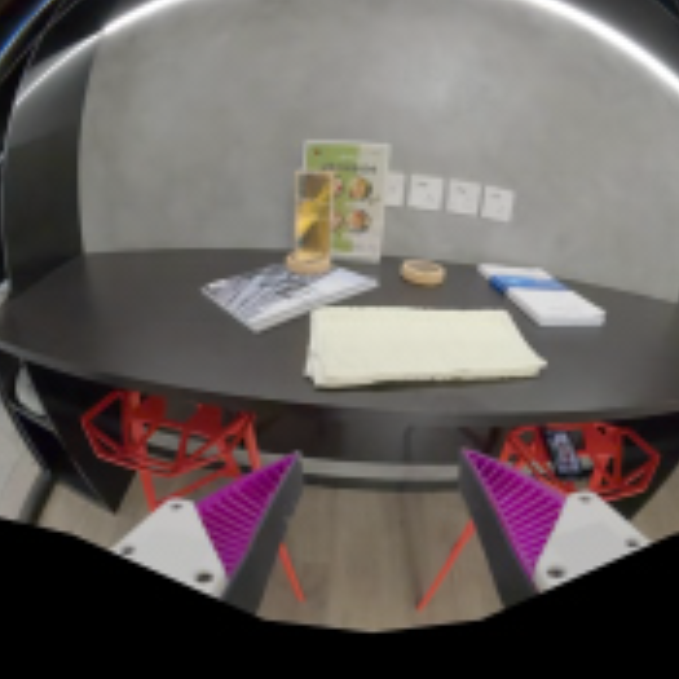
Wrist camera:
(1) Check which of the spot at pixel x=308, y=560 and the spot at pixel x=607, y=490 is farther from the camera.
Solution: the spot at pixel x=308, y=560
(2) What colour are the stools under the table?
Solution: The stools are red.
(3) What's the camera depth reading for the dark table at x=172, y=327?
Solution: ~53.5 centimetres
(4) At what distance from the camera does the spot at x=420, y=347 appear?
Solution: ~48.1 centimetres
(5) How far away from the viewer does the booklet at x=285, y=292 sit?
Solution: ~64.9 centimetres
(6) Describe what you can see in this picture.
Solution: A dark table against a grey wall holds a folded cream cloth, a magazine, a tall container with a wooden base, a small round wooden item, an upright printed card and a white stack with a blue band, with stools below and my gripper's fingers in front.
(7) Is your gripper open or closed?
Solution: My gripper is open.
